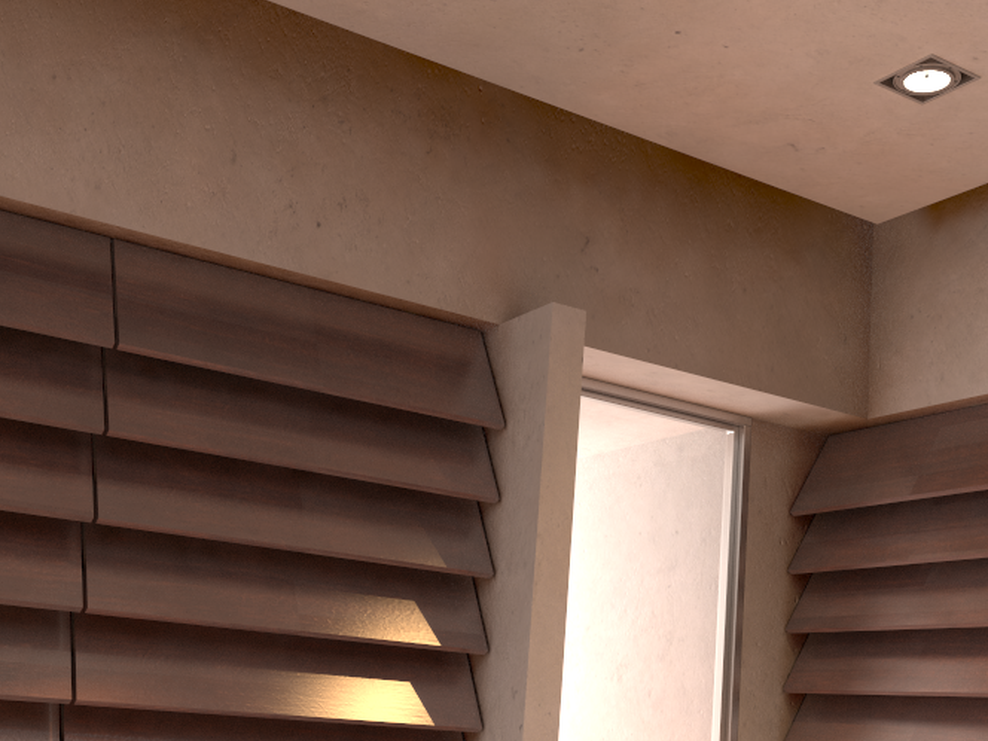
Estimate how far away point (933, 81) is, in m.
3.01
